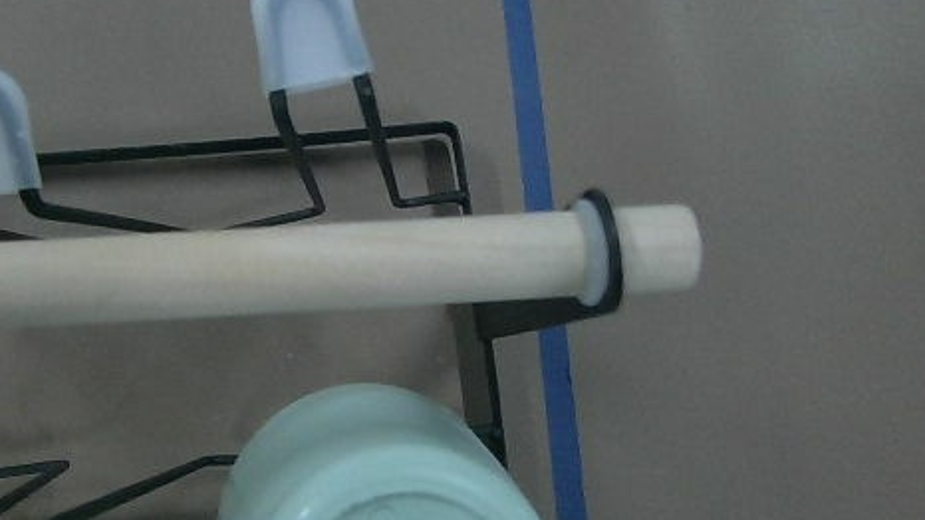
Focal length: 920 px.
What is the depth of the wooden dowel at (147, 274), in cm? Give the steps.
True span ≈ 1.3 cm
Edge pixels: (145, 234), (150, 320)
Span in pixels = √((150 − 145)² + (320 − 234)²) = 86 px
Depth = focal length × true span / span in pixels = 920 × 1.3 / 86 = 13.9 cm
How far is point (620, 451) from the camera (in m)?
0.31
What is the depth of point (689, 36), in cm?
34.0
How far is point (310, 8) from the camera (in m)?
0.17
